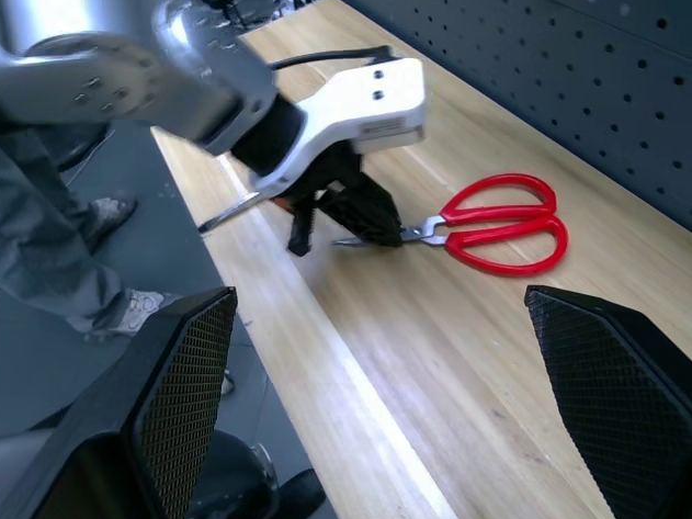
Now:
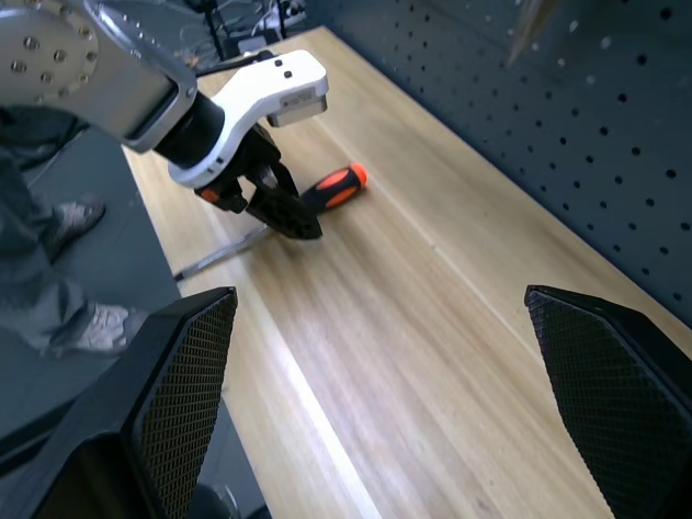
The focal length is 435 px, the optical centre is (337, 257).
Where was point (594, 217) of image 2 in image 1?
[634, 160]
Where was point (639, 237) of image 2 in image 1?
[684, 176]
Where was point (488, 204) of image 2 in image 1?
[520, 155]
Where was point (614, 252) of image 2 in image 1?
[659, 196]
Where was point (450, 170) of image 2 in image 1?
[479, 125]
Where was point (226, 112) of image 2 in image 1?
moved
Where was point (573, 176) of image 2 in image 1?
[609, 119]
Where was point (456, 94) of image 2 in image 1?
[483, 50]
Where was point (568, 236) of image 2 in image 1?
[605, 182]
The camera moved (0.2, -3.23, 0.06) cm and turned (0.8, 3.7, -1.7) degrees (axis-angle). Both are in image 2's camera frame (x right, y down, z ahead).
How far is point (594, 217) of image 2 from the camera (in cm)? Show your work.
Same point in image 1: (634, 160)
Lens distortion: small
Corrected for the turn = (634, 160) rotated by (-0.8, -3.7, 1.7) degrees = (596, 178)
Shift in y = 178 − 217 = -39 px
Pixels from centre = 178 − 257 = -79 px
Depth = (focal length × move down − pixels from centre × move ahead) ÷ shift = (435 × (-3.23) − (-79) × 0.06) ÷ (-39) = (-1405.05 − (-4.74)) ÷ (-39) = -1400.31 ÷ (-39) = 35.9 cm
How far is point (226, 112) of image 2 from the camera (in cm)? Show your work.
Same point in image 1: it moved, so can't triangulate
Estimated depth ≈ 28.8 cm
